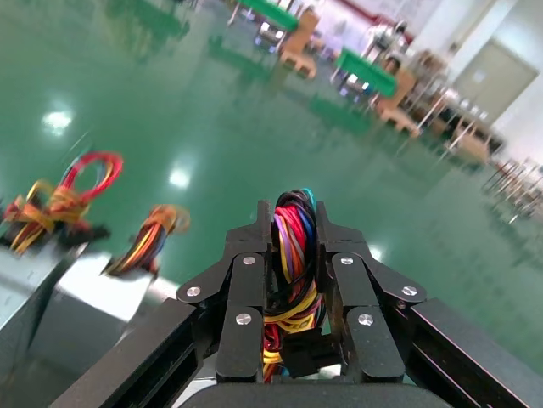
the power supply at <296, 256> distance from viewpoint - 13.6 cm
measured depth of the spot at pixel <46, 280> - 31.6 cm
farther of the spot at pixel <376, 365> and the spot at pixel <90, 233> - the spot at pixel <90, 233>
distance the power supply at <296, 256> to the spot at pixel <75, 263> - 28.5 cm
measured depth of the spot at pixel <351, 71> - 324.8 cm
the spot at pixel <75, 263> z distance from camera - 34.2 cm
